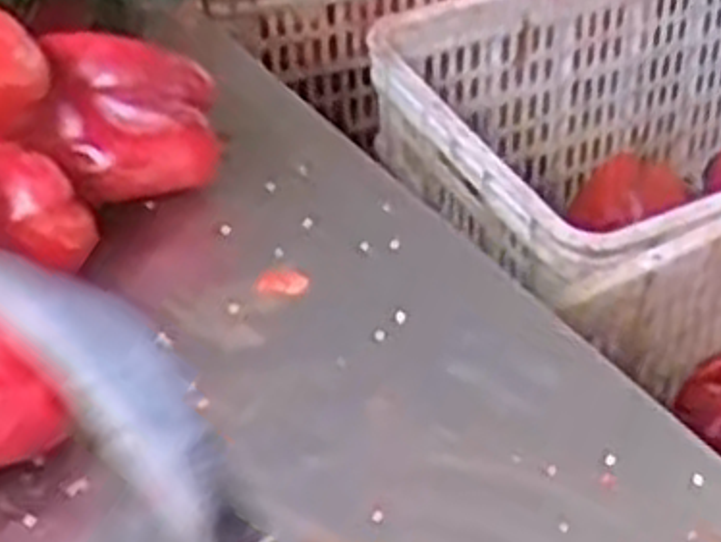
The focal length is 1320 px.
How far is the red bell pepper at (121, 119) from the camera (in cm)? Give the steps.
Edges: (21, 138), (218, 138)
True size ≈ 11.0 cm
Apparent size = 218 - 21 = 197 px
Depth = focal length · true size / apparent size = 1320 · 11.0 / 197 = 73.7 cm
